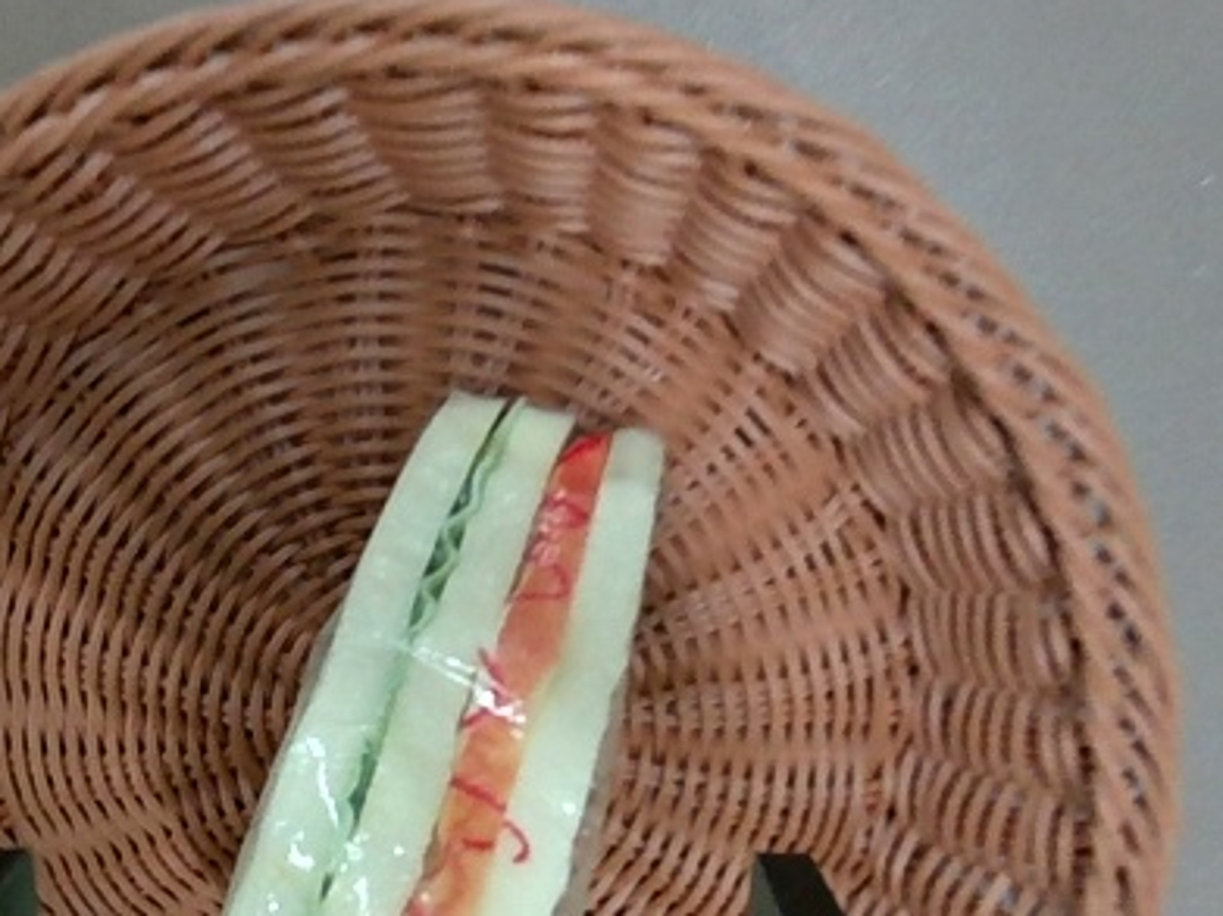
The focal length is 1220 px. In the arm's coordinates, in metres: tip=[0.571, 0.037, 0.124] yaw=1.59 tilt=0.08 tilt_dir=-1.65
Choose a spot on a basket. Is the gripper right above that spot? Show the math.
Basket: pixel (17, 561)
Going straight down, the gripper lands at: (432, 774)
Offset right in the picture ≈ -0.105 m
Offset up in the picture ≈ 0.017 m
Picture right, in the arm's axes = (cos(yaw), sin(yaw)) = (cos(1.59), sin(1.59)) = (-0.019, 1.000)
Picture up, in the arm's axes = (-sin(yaw), cos(yaw)) = (-1.000, -0.019)
Move = offset right × picture right + offset up × picture up = -0.105 × (-0.019, 1.000) + 0.017 × (-1.000, -0.019) = (-0.015, -0.105) m
New position = tip + move = (0.571, 0.037) + (-0.015, -0.105) = (0.556, -0.068) m
Distance to move = √((-0.015)² + (-0.105)²) = 0.106 m
Lined up (within 0.02 m)? 0.106 ≥ 0.02, so no
